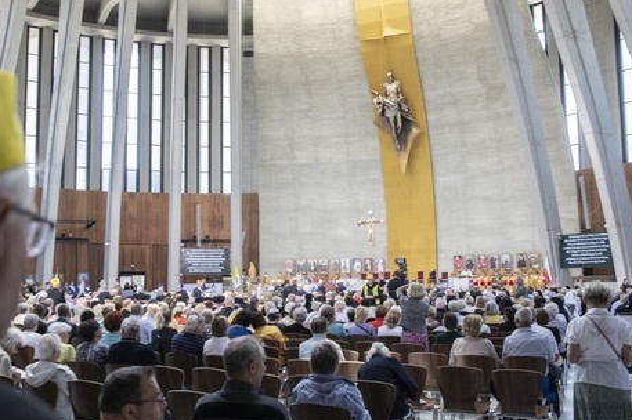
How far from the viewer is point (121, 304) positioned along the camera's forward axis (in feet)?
36.2

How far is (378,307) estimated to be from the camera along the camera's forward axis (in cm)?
1146

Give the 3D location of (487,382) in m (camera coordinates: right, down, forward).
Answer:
(1.87, 1.88, 7.15)

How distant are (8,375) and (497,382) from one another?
4.60 m

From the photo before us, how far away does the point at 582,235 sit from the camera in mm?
21138

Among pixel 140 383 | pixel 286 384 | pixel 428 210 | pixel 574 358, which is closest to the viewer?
pixel 140 383

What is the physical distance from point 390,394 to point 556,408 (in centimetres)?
343

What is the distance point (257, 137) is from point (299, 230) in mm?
4825

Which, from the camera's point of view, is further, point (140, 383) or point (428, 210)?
point (428, 210)

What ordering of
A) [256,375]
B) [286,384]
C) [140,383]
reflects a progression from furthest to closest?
[286,384]
[256,375]
[140,383]

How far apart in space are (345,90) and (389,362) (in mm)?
25026

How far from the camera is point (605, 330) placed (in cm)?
514

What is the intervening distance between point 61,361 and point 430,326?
264 inches

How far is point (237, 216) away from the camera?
25.5 m

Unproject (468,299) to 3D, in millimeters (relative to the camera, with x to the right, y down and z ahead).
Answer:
(3240, 1911, 14025)

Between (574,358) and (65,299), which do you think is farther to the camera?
(65,299)

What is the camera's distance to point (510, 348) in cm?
750

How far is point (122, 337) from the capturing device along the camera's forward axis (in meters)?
7.14

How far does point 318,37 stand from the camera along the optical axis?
97.7ft

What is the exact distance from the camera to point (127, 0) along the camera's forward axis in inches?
913

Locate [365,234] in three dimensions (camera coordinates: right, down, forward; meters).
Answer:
(2.23, 1.10, 29.55)

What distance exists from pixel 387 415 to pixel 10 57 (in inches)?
755

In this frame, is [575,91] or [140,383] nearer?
[140,383]
